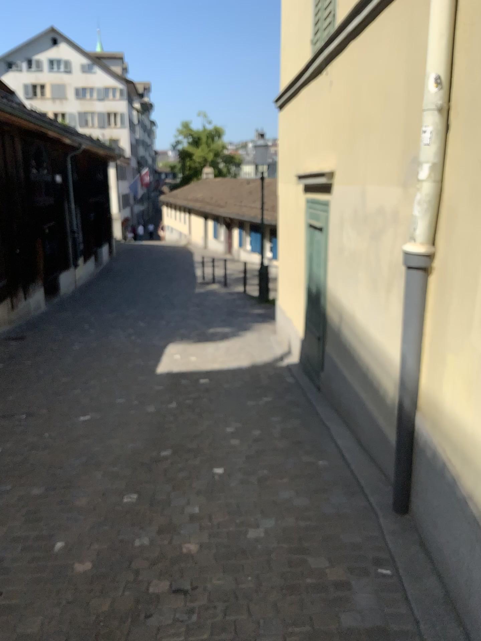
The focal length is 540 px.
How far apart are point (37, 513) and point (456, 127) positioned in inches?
117

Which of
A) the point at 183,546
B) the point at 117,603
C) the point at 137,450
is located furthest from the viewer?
the point at 137,450

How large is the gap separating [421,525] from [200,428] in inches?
91.8

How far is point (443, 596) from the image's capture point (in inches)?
84.1

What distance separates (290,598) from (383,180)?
2340 millimetres

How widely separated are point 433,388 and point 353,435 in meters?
1.57

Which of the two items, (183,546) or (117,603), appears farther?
(183,546)

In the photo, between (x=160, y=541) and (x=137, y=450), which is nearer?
(x=160, y=541)

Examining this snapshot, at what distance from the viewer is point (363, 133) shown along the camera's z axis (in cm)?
377

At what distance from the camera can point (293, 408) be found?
4.99 metres

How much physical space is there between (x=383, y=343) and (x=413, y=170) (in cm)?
105

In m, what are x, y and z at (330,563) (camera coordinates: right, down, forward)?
(0.41, 1.12, 2.46)

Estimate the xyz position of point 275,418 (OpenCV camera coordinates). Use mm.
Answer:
(297, 867, 4699)

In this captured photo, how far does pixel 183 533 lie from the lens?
2795 millimetres

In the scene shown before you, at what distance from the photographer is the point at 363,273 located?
12.3 ft

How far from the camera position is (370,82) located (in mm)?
3598

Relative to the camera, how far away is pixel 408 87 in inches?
113

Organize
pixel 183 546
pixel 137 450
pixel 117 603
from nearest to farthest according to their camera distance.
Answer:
pixel 117 603 → pixel 183 546 → pixel 137 450

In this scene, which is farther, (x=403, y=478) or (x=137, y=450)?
(x=137, y=450)

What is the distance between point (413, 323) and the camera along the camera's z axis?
8.83ft

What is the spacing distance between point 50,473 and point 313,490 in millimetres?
1824

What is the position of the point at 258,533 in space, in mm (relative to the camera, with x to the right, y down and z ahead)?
(85, 1103, 2770)

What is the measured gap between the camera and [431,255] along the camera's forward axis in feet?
8.36
